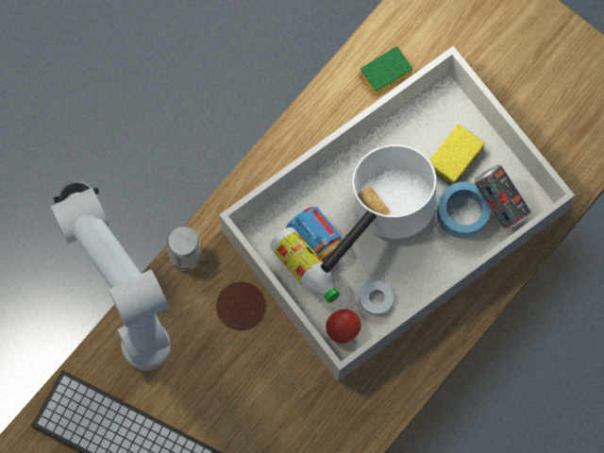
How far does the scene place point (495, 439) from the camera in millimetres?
5141

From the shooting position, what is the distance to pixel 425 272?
452.6 cm

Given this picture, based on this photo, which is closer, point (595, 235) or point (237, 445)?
point (237, 445)

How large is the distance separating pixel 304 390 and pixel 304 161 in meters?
0.465

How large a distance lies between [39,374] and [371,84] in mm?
1151

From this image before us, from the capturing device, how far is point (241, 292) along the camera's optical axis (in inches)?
177.58

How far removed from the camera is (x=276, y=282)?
4.397m

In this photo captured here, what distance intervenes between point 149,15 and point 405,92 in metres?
1.078

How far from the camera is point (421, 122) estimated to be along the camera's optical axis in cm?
461.1

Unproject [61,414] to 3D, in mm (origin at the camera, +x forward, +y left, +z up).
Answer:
(4427, 484, -380)

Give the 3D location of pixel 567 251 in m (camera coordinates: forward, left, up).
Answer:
(5.261, -0.637, -0.060)

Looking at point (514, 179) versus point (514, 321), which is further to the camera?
point (514, 321)

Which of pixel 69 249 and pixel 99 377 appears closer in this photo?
pixel 99 377

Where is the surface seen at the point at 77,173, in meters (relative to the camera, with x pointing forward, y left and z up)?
(5.300, 0.541, 0.129)

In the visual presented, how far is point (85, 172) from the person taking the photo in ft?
17.391

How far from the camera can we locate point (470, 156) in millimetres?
4554

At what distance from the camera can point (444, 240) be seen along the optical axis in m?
4.545

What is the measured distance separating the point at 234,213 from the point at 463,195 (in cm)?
48.9

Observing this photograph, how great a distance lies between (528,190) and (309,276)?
52.7 centimetres

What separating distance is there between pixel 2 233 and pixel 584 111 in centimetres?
148.1

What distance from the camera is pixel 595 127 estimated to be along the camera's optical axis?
4.615 metres
